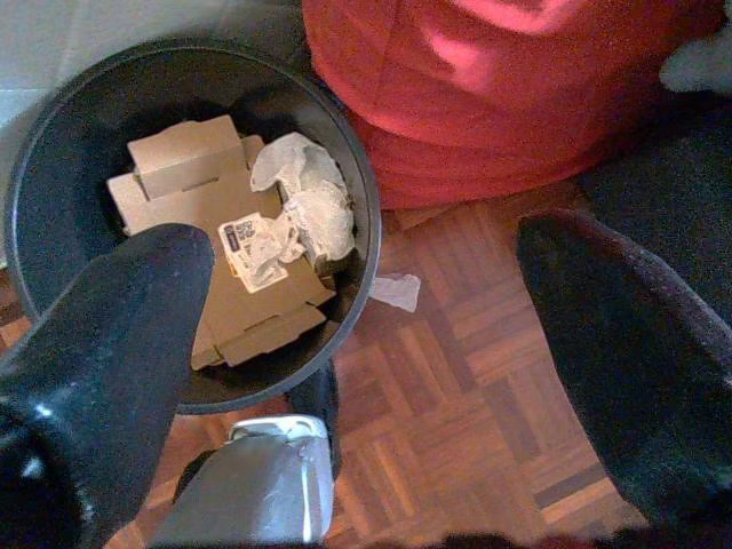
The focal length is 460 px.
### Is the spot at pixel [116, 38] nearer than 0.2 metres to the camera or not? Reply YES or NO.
NO.

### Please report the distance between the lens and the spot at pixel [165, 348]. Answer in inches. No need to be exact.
3 inches.

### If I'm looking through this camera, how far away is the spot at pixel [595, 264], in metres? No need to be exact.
0.07 metres.

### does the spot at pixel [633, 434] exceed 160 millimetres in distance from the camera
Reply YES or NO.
NO.

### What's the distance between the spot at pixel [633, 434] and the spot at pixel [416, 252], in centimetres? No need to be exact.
59 centimetres.

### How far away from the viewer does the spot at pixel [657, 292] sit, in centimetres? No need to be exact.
7 centimetres.

